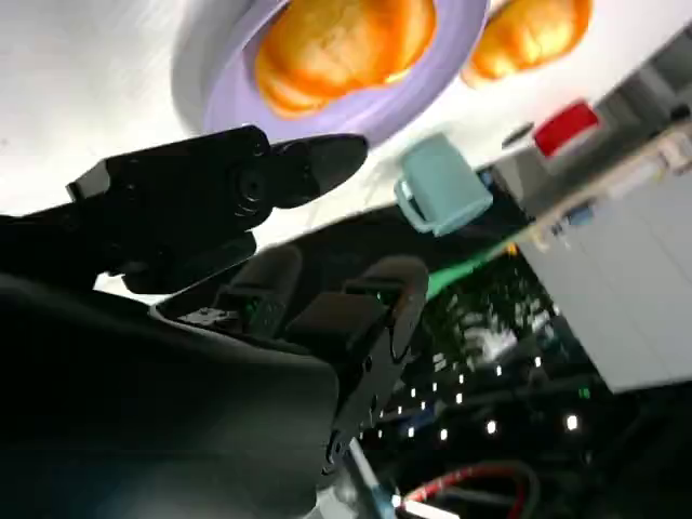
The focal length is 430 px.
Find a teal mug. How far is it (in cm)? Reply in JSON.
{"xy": [450, 195], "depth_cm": 46.1}
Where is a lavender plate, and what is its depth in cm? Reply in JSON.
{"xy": [378, 112], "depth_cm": 34.4}
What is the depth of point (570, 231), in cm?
250.0
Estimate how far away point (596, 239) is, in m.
2.39
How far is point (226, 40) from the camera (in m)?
0.20
